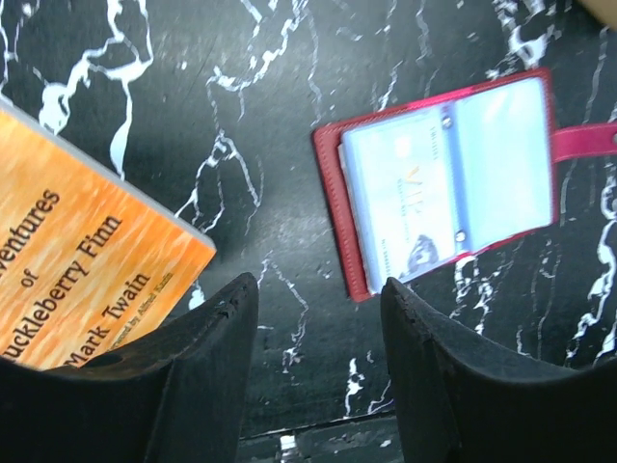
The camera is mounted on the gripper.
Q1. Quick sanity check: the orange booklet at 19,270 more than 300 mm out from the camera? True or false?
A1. false

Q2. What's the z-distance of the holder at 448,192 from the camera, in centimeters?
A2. It's about 24 cm away.

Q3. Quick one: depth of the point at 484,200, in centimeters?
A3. Estimated at 25 cm.

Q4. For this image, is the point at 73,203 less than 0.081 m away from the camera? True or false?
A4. false

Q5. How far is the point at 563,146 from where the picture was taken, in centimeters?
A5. Approximately 27 cm.

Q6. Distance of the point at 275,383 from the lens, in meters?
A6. I'd estimate 0.25 m.

